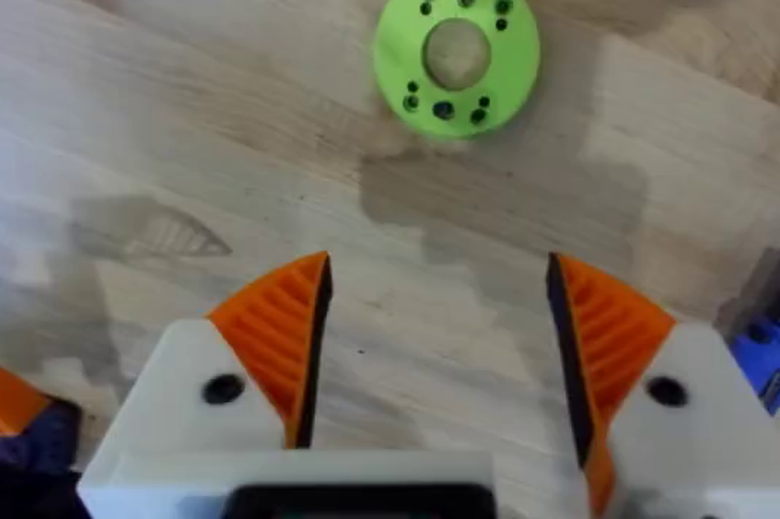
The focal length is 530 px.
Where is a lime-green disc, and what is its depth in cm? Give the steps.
Location: (446, 112)
Edges: (375, 66), (537, 66)
Size in pixels = 537 - 375 = 162 px
Real size ~ 8.6 cm
Distance from the camera = focal length * real size / size in pixels = 530 * 8.6 / 162 = 28.1 cm
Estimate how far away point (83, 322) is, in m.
0.379
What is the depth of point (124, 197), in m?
0.341
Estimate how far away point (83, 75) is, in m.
0.313
